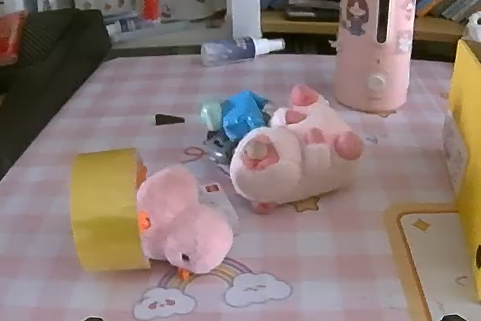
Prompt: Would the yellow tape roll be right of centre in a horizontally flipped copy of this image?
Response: Yes.

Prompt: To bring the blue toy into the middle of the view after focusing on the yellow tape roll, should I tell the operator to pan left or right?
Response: Right.

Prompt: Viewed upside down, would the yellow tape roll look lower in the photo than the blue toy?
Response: No.

